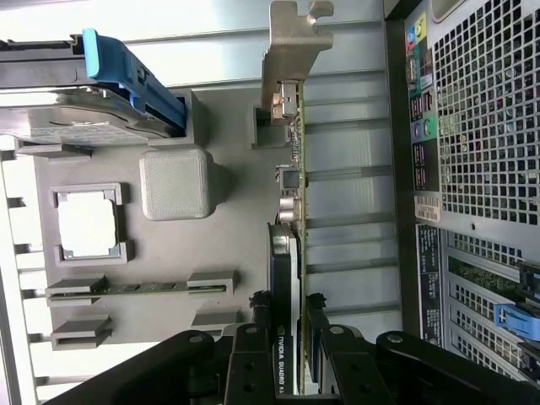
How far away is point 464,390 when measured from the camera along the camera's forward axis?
81mm

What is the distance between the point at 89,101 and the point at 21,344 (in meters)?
0.27

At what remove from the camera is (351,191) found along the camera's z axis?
0.28 metres

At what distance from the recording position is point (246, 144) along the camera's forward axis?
0.28 metres

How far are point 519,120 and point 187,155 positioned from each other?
153 mm

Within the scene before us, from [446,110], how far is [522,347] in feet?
0.47

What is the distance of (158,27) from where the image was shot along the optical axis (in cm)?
27.1

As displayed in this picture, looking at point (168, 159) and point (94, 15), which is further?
point (94, 15)

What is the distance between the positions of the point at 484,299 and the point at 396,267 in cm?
7.6

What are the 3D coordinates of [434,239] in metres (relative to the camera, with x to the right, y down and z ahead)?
(0.134, 0.026, 0.269)

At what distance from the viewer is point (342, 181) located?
0.28 metres

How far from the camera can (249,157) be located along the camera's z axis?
0.28m

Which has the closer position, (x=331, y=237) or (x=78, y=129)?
(x=78, y=129)

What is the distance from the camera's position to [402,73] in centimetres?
25.7

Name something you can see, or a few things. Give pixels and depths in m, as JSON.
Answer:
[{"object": "square processor chip", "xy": [87, 229], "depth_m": 0.260}, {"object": "gpu", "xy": [289, 210], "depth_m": 0.157}, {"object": "grey parts tray", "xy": [229, 219], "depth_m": 0.279}, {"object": "metal table", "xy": [353, 194], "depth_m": 0.283}, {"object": "computer case", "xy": [481, 126], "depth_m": 0.180}, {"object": "slim green memory stick", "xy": [139, 287], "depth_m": 0.272}]

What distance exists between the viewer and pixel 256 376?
0.08 m

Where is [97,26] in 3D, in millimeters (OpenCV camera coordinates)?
(-141, -149, 271)

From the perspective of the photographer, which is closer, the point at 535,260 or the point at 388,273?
the point at 535,260
